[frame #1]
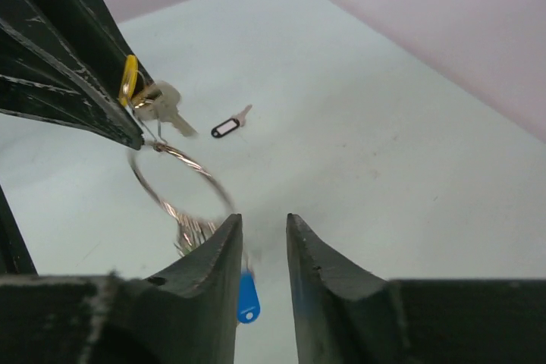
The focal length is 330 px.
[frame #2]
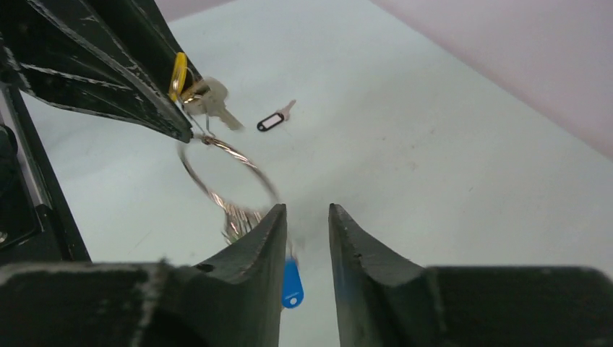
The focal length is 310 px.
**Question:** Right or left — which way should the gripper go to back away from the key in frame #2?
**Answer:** Right

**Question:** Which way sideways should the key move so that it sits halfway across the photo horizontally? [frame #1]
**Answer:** Right

